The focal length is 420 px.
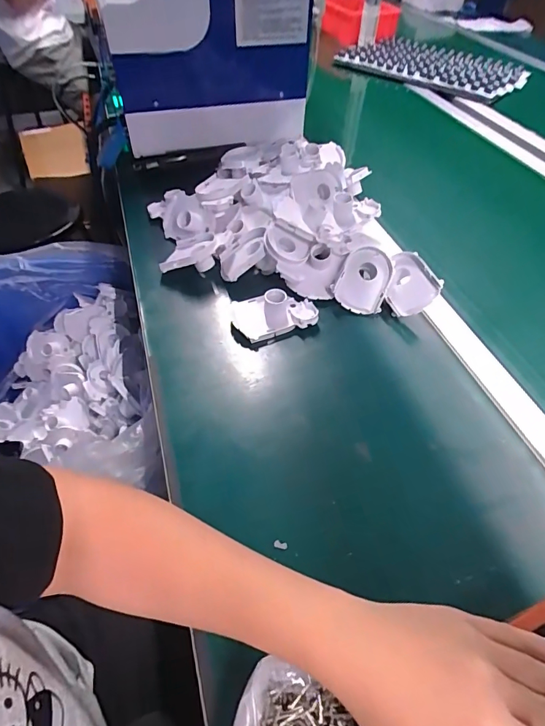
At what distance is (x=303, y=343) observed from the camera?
0.499 metres

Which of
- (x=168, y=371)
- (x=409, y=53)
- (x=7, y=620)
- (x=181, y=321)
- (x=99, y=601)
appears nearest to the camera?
(x=7, y=620)

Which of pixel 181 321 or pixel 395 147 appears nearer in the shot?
pixel 181 321

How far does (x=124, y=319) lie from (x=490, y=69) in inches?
42.66

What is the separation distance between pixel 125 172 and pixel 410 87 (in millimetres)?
774

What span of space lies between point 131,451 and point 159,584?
0.258 metres

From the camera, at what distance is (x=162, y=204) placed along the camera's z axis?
63.3cm

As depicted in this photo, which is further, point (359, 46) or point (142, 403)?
point (359, 46)

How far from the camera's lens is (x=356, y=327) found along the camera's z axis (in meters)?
0.521

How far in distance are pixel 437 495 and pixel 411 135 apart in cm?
105.6

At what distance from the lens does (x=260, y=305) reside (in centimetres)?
52.2

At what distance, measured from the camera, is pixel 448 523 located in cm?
37.0

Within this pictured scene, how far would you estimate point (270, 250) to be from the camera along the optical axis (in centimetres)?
52.7

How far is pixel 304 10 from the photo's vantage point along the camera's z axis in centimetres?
62.9

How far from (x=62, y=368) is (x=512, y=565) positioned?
764 millimetres

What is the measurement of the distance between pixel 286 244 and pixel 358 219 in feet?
0.370

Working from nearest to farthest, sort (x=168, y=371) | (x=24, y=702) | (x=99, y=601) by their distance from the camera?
1. (x=24, y=702)
2. (x=99, y=601)
3. (x=168, y=371)

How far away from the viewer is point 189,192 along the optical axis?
23.69 inches

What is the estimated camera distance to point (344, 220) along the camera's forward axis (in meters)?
0.580

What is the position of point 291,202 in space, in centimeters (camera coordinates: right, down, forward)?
(2.5, -21.8, 56.9)

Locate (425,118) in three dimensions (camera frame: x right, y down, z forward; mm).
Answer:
(392, -631, 1077)

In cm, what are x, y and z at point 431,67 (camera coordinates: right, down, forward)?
(40.3, -75.3, 106.4)

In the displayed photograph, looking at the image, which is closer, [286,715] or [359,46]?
[286,715]
